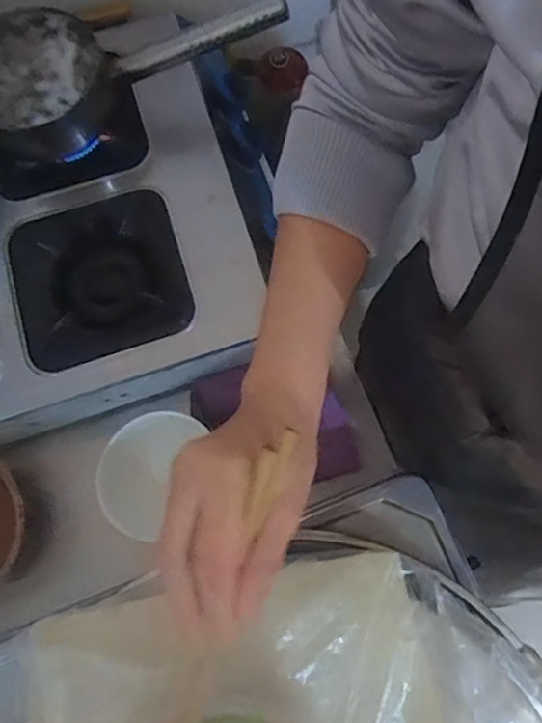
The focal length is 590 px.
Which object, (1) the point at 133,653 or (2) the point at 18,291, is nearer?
(1) the point at 133,653

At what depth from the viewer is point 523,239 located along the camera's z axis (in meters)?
0.216

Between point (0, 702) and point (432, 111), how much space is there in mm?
594

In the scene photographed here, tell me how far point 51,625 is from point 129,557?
35.9 cm

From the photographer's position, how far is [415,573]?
0.436 m

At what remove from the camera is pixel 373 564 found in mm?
439

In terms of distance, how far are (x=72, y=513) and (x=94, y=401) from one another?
180mm

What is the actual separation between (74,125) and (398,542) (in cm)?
54.5

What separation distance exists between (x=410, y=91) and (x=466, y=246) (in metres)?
0.101

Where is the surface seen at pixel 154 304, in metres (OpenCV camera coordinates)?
(-0.126, -0.063, 0.652)

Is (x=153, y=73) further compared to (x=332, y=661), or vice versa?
(x=153, y=73)

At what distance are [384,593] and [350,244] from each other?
0.249 metres

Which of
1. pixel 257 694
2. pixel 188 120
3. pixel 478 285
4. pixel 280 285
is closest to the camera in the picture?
pixel 478 285

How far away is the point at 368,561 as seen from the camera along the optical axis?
440 millimetres

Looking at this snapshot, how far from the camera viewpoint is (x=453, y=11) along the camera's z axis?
25.4cm

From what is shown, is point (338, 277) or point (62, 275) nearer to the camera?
point (338, 277)

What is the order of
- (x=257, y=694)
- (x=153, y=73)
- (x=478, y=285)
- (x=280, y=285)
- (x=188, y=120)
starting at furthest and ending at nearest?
(x=188, y=120) > (x=153, y=73) > (x=257, y=694) > (x=280, y=285) > (x=478, y=285)

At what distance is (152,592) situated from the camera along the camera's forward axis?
45.7 cm

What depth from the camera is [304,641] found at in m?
0.420

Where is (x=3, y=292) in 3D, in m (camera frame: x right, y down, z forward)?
(-0.295, -0.078, 0.675)

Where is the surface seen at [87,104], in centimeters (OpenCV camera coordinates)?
(-19.8, -27.8, 63.1)

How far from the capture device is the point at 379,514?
568 millimetres

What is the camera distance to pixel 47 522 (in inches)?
30.07
